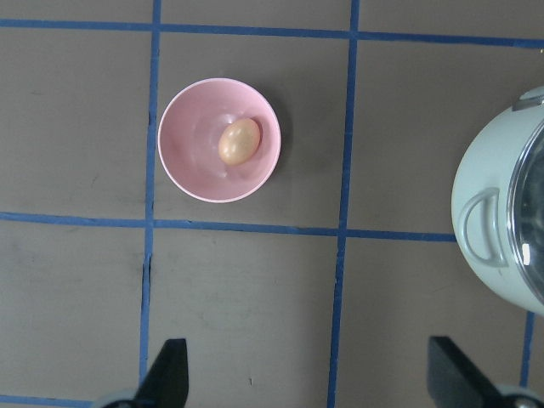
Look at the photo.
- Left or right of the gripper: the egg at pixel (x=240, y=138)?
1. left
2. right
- 1
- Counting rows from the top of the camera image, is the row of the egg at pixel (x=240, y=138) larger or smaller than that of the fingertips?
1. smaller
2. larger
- 1
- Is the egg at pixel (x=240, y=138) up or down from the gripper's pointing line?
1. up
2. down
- 1
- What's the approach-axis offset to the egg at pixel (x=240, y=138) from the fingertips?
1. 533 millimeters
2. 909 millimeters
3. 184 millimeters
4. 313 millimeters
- 4
